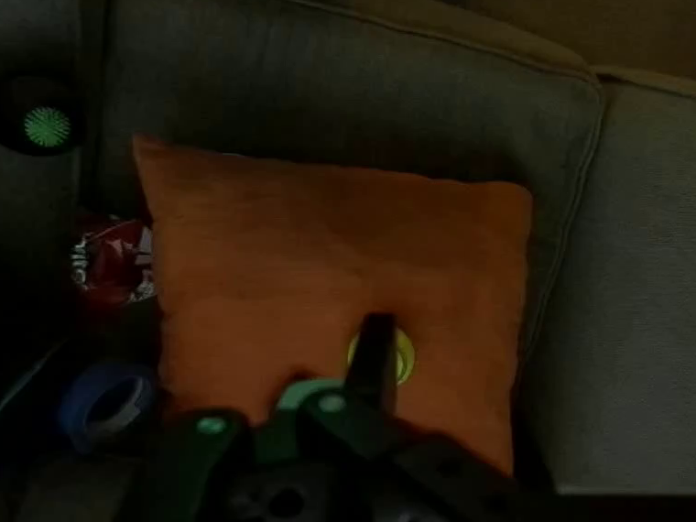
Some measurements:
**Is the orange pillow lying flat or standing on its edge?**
Lying flat.

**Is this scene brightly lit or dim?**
Quite dim, with dark shadows.

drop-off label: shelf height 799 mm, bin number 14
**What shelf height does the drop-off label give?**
799 mm

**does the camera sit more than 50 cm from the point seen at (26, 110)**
yep

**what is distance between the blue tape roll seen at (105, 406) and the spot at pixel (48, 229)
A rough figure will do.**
21 cm

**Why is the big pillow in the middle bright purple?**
It isn't purple; it's orange.

